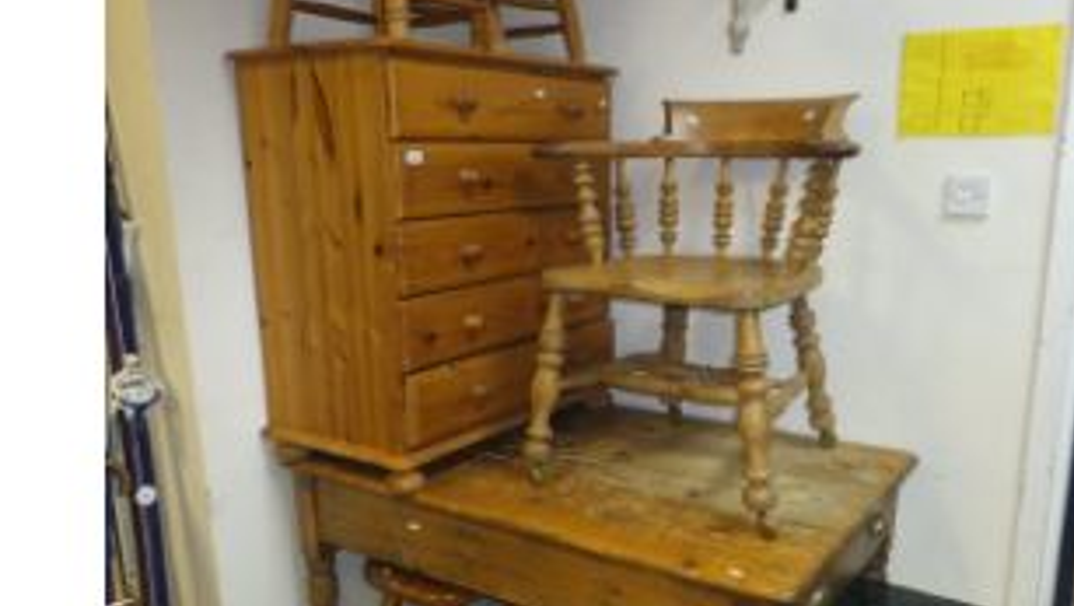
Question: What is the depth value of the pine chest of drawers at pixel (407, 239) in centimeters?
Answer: 188 centimeters

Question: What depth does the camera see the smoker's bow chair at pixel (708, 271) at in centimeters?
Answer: 198 centimeters

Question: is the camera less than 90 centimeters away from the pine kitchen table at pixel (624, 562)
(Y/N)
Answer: N

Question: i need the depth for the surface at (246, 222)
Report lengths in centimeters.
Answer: 205 centimeters

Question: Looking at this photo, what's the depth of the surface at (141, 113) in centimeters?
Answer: 189 centimeters

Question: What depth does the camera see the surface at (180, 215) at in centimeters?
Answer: 194 centimeters

